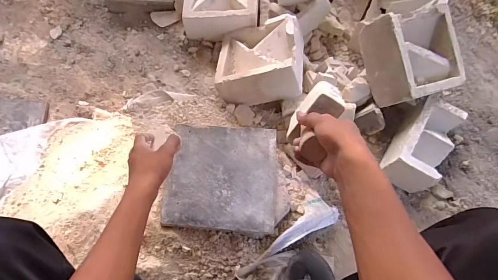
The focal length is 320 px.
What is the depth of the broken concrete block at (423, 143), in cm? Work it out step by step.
Opposite edges: (447, 102), (399, 189)
Physical size ≈ 23.8 cm
Size in the image = √((447 - 399)² + (189 - 102)²) = 99 px
Depth = focal length × physical size / size in the image = 320 × 23.8 / 99 = 76.9 cm
